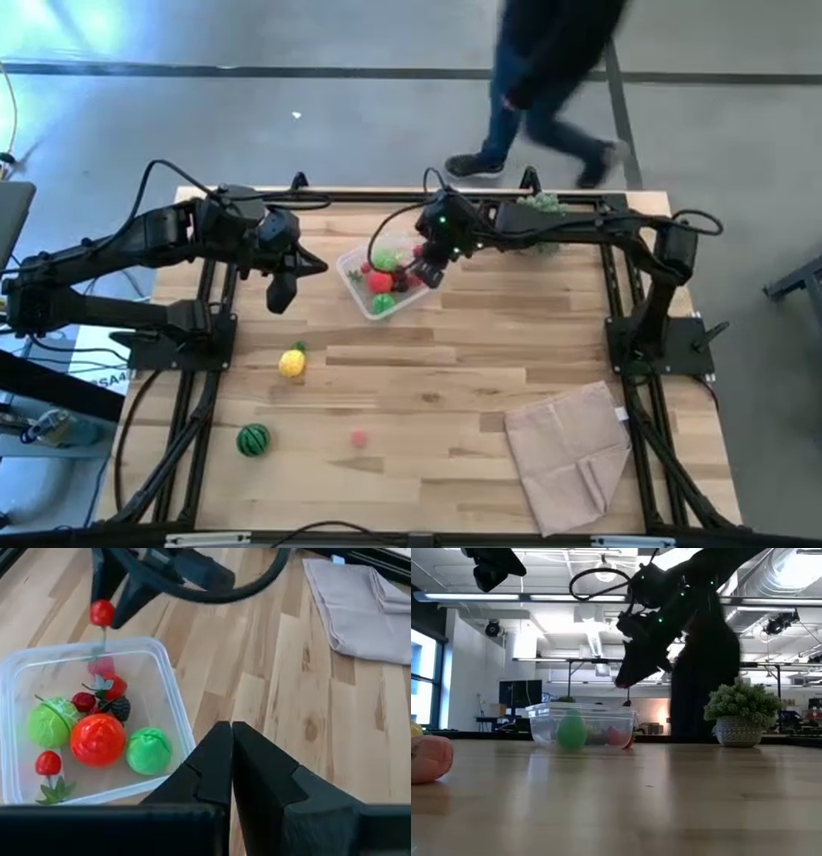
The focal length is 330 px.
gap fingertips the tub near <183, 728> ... 29.3 cm
